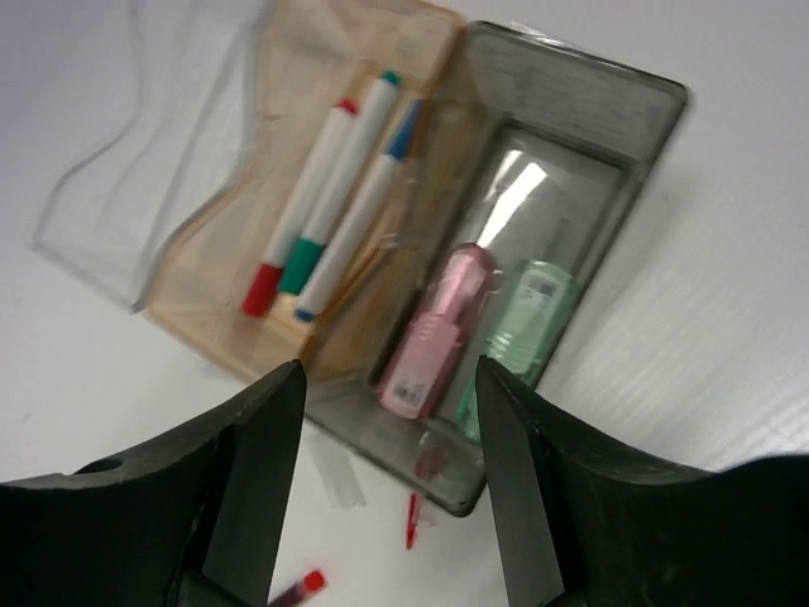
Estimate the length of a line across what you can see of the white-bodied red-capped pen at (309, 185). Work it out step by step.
Physical size ≈ 12.1 cm
Endpoints: (251, 315), (348, 99)
Apparent size = √((348 − 251)² + (315 − 99)²) = 237 px
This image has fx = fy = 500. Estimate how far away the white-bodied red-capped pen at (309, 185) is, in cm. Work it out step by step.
Distance from the camera = focal length × physical size / apparent size = 500 × 12.1 / 237 = 25.5 cm
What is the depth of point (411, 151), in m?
0.19
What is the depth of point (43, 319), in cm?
32.2
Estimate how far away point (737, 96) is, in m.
0.21
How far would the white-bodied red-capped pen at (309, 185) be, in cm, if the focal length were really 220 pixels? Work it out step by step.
Distance from the camera = focal length × physical size / apparent size = 220 × 12.1 / 237 = 11.2 cm
